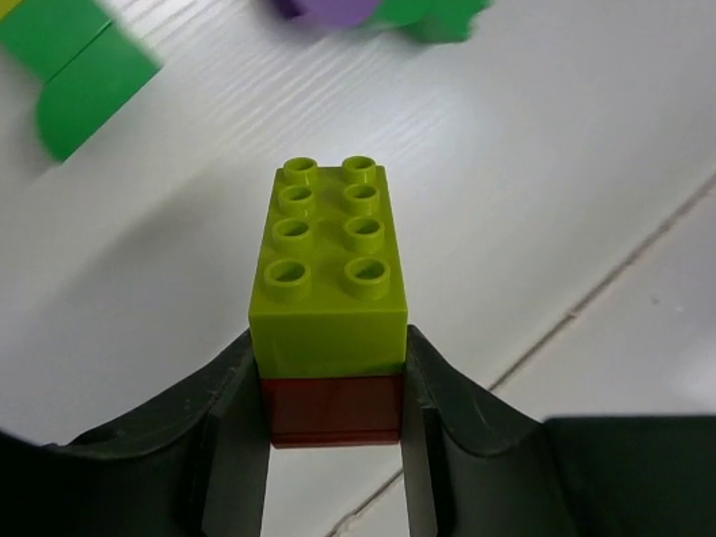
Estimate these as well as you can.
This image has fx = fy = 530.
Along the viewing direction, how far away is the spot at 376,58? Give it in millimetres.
237 mm

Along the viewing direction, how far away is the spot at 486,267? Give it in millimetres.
302 mm

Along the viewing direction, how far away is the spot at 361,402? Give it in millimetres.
123 mm

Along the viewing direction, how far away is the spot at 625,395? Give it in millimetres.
394 mm

